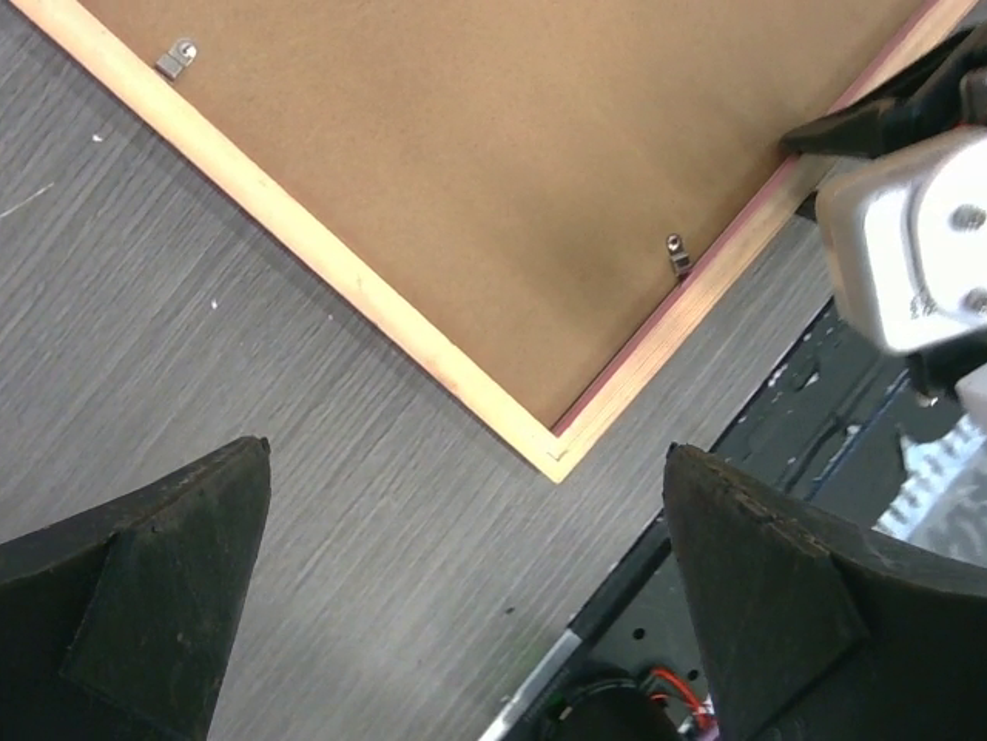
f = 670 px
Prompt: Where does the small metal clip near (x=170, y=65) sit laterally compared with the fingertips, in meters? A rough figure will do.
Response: left by 0.11 m

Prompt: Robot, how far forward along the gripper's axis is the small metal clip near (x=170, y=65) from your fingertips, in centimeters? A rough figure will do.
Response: 16 cm

